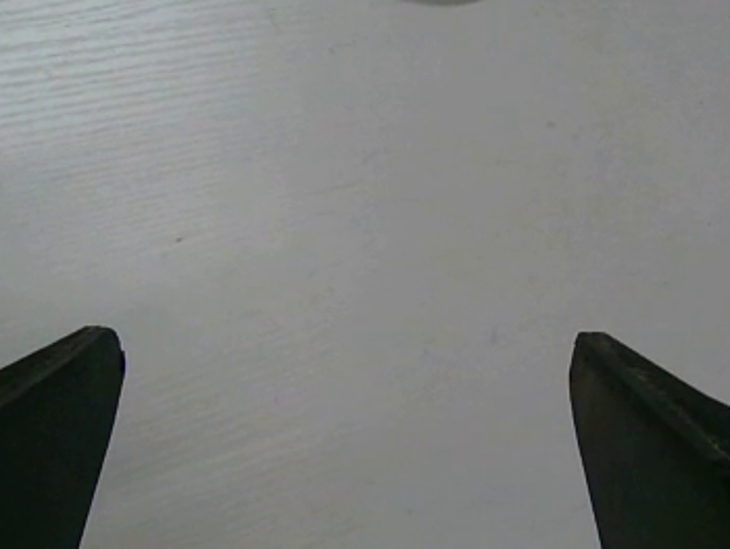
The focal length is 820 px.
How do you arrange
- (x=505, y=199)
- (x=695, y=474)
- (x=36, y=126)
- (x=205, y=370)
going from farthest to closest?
(x=505, y=199), (x=205, y=370), (x=36, y=126), (x=695, y=474)

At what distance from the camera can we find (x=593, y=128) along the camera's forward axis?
0.461 meters

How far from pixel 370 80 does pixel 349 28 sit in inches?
1.06

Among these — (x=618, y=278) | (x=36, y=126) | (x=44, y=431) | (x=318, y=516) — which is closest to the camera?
(x=44, y=431)

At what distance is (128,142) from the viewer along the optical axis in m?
0.352

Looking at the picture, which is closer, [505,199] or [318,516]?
[318,516]

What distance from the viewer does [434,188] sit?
0.417m

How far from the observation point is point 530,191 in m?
0.442

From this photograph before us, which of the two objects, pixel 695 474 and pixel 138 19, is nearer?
pixel 695 474

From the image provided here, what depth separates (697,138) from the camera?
0.496 meters

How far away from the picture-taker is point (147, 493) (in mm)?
359

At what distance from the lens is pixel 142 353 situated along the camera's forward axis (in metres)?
0.356

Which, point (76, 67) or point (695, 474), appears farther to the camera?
point (76, 67)

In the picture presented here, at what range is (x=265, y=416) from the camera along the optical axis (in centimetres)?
38.1

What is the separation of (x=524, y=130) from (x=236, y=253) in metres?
0.173

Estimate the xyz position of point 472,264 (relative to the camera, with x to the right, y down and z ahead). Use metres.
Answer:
(0.056, -0.006, 0.427)

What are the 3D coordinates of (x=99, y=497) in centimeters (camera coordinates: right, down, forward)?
(-11.3, 9.5, 35.0)

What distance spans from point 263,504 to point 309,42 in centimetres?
21.7

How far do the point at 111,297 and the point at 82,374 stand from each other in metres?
0.226

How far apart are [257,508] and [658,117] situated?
0.316m

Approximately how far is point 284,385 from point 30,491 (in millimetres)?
271

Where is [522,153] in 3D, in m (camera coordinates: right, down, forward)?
(0.085, -0.065, 0.440)

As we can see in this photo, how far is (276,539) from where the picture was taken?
1.260 feet
